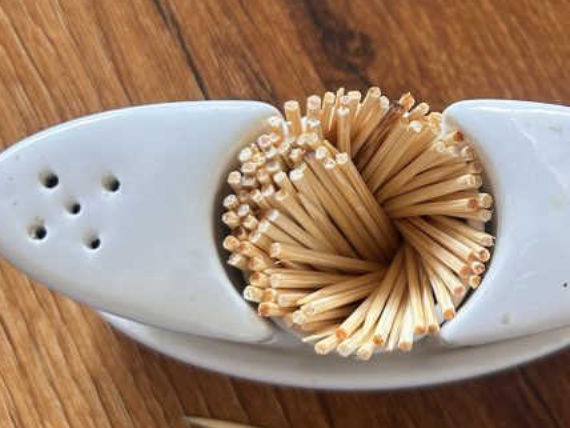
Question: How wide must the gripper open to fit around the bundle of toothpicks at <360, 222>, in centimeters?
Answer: I'd say 5.0 cm.

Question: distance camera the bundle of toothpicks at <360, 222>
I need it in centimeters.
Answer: Somewhere near 33.0 cm.

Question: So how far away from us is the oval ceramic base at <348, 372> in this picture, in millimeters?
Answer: It's roughly 341 mm from the lens.

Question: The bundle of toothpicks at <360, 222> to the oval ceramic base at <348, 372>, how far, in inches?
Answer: Roughly 1.3 in.

